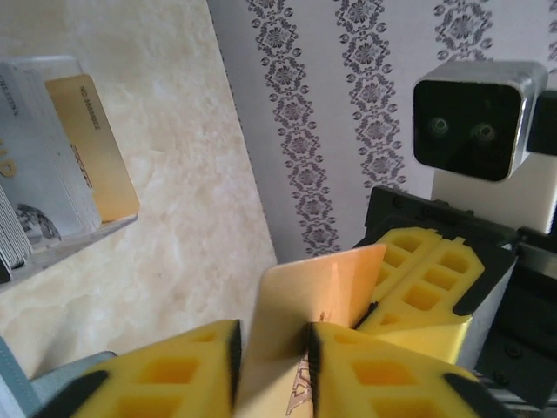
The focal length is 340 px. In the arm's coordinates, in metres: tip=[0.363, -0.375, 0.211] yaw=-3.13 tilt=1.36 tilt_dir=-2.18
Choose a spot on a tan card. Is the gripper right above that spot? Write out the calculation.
Tan card: pixel (322, 288)
Going straight down, the gripper lands at: (275, 336)
Gap right in the picture ≈ -0.006 m, ignoring height (the point only appears right of the landing spot because of the viewpoint)
Gap up in the picture ≈ 0.011 m
Picture right, in the arm's axes = (cos(yaw), sin(yaw)) = (cos(-3.13), sin(-3.13)) = (-1.000, -0.012)
Picture up, in the arm's axes = (-sin(yaw), cos(yaw)) = (0.012, -1.000)
Move = gap right × picture right + gap up × picture up = -0.006 × (-1.000, -0.012) + 0.011 × (0.012, -1.000) = (0.006, -0.011) m
Goal = tip + move = (0.363, -0.375) + (0.006, -0.011) = (0.369, -0.386) m
Length of the move = √(0.006² + (-0.011)²) = 0.013 m
Lined up (within 0.02 m)? 0.013 < 0.02, so yes
